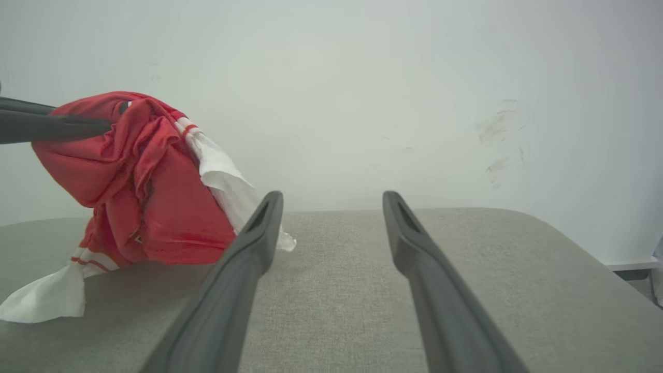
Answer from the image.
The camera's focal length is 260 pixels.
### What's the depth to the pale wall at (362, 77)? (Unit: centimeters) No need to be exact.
51

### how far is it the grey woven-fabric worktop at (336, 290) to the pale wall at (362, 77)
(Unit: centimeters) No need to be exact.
41

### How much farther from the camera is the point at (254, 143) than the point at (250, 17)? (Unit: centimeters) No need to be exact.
9

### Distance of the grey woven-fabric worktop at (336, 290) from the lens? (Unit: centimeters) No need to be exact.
27

